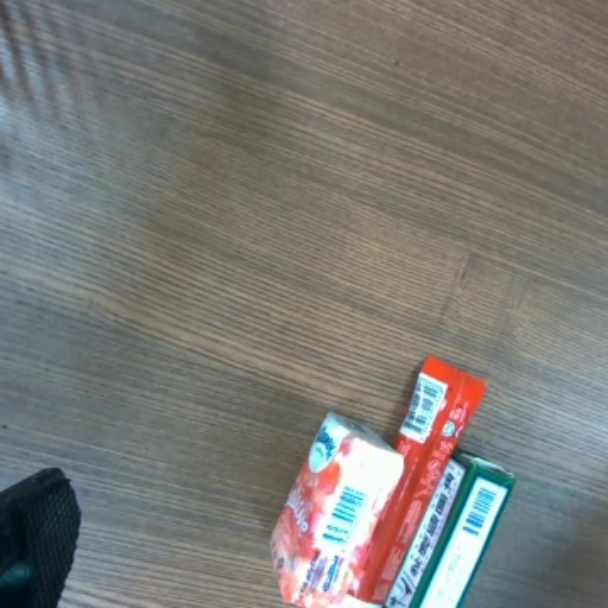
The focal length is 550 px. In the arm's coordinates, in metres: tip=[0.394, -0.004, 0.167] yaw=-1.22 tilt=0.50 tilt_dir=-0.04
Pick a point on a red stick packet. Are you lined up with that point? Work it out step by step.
Red stick packet: pixel (448, 394)
Going straight down, the gripper lands at: (274, 374)
Error right in the picture ≈ 0.088 m
Error up in the picture ≈ -0.011 m
Picture right, in the arm's axes = (cos(yaw), sin(yaw)) = (cos(-1.22), sin(-1.22)) = (0.344, -0.939)
Picture up, in the arm's axes = (-sin(yaw), cos(yaw)) = (0.939, 0.344)
Move = error right × picture right + error up × picture up = 0.088 × (0.344, -0.939) + (-0.011) × (0.939, 0.344) = (0.020, -0.086) m
New position = tip + move = (0.394, -0.004) + (0.020, -0.086) = (0.414, -0.090) m
Length of the move = √(0.020² + (-0.086)²) = 0.088 m
Lined up (within 0.02 m)? 0.088 ≥ 0.02, so no
